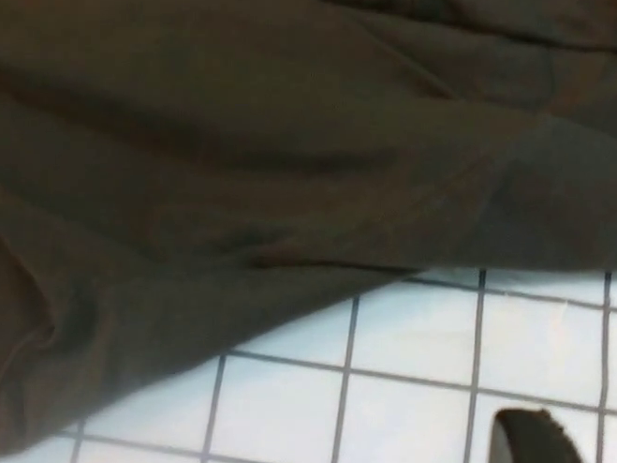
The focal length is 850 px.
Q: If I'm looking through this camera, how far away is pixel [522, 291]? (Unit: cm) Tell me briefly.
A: Pixel [522, 291] sits 32.9 cm from the camera.
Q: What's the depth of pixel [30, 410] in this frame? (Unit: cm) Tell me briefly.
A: Measured from the camera, pixel [30, 410] is 31.2 cm away.
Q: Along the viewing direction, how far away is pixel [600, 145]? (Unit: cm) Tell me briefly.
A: The estimated depth of pixel [600, 145] from the camera is 34.5 cm.
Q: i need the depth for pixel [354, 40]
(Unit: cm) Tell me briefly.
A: From the lens, pixel [354, 40] is about 36.2 cm away.
